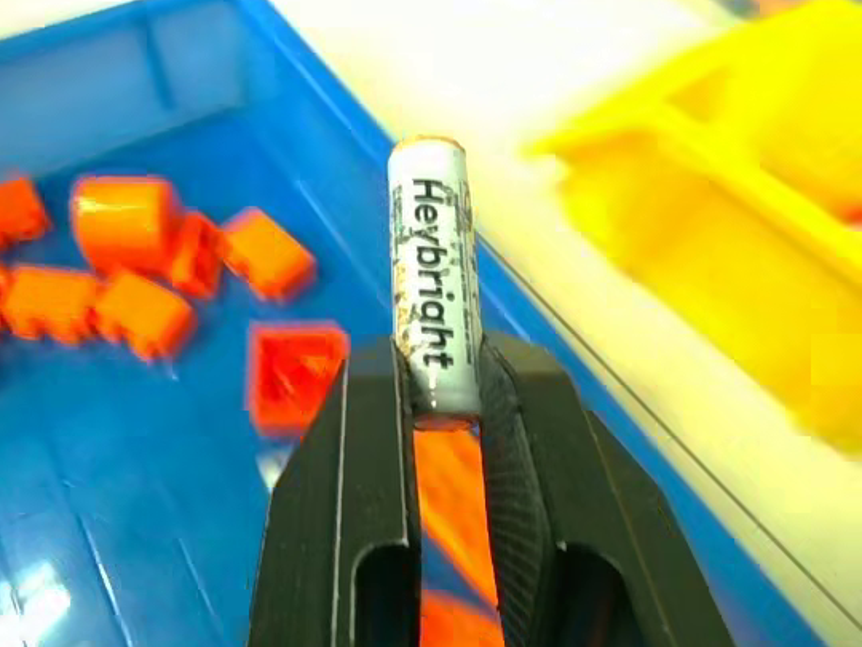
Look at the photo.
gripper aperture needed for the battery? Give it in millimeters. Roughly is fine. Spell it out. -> fourteen millimetres
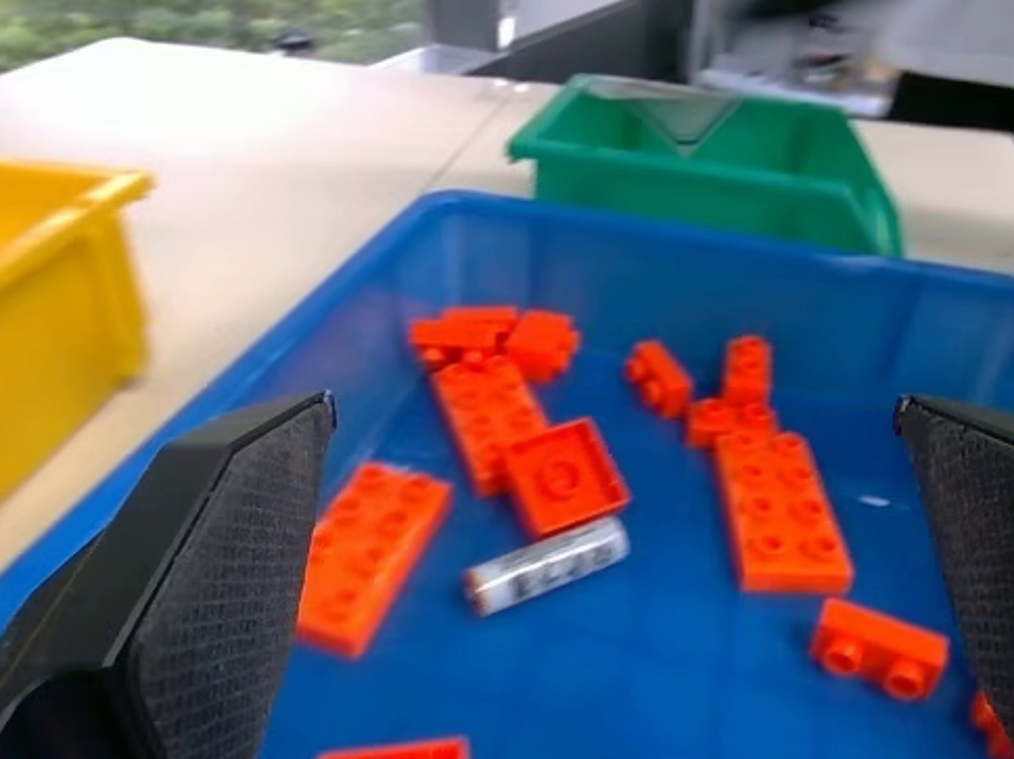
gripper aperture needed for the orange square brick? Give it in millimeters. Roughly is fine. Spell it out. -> thirty-two millimetres
